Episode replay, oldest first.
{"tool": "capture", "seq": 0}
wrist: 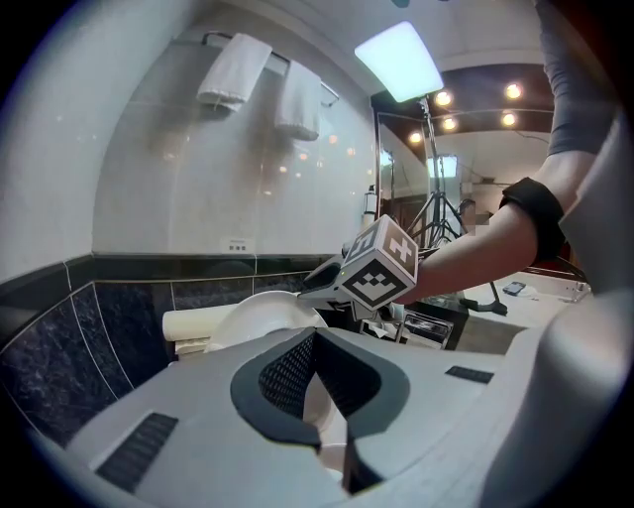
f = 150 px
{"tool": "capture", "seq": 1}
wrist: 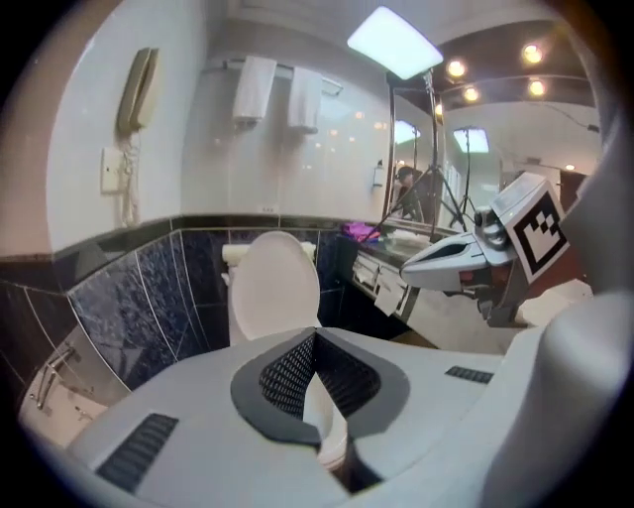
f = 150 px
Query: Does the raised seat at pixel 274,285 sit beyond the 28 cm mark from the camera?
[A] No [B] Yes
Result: [B]
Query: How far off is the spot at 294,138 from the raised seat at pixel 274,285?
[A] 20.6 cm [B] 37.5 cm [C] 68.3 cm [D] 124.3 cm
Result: [C]
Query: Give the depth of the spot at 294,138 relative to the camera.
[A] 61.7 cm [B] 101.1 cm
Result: [A]
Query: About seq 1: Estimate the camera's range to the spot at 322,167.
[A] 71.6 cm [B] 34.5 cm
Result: [A]
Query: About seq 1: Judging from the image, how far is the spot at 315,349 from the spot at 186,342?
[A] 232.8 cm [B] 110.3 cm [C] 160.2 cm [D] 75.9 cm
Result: [D]
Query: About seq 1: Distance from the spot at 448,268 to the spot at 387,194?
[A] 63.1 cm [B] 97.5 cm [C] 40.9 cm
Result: [B]
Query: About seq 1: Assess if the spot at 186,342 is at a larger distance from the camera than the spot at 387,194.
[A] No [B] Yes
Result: [A]
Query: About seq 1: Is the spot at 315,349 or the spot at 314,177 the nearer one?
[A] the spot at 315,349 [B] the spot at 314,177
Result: [A]
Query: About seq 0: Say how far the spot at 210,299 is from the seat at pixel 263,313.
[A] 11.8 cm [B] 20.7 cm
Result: [B]
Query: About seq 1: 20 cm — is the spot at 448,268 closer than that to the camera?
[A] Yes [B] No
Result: [A]
